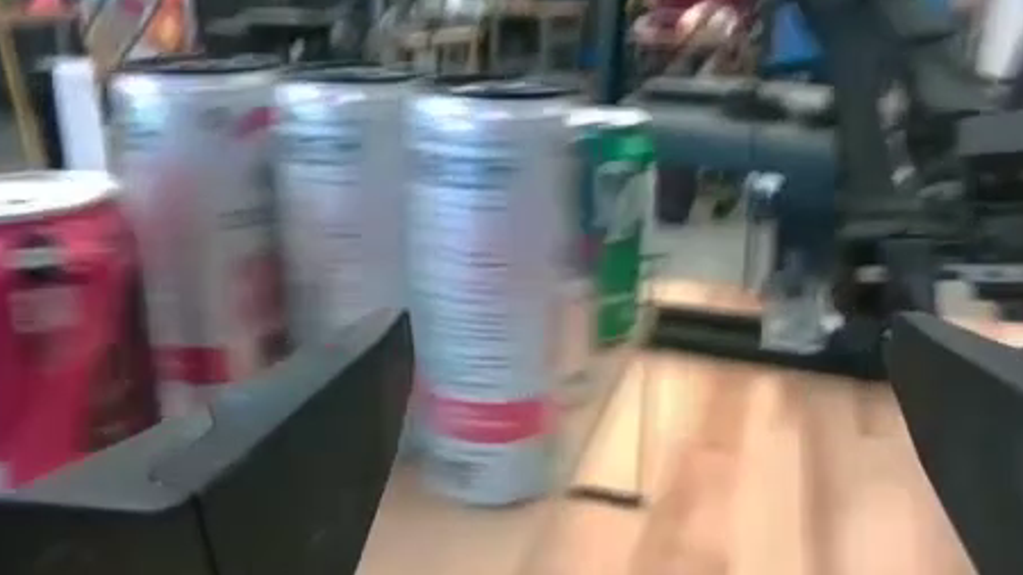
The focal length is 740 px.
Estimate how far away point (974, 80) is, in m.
0.549
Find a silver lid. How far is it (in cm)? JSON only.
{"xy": [12, 196], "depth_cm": 21.8}
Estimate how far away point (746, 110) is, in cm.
115.8
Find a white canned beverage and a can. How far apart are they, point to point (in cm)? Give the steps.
White canned beverage: pixel (492, 192), depth ≈ 23.8 cm
Can: pixel (339, 103), depth ≈ 25.3 cm
Offset across the image ≈ 6.3 cm
Depth offset = 25.3 - 23.8 = 1.5 cm
Total distance = sqrt(offset across the image^2 + depth offset^2) = sqrt(6.3^2 + 1.5^2) = 6.5 cm
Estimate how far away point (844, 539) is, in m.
0.477
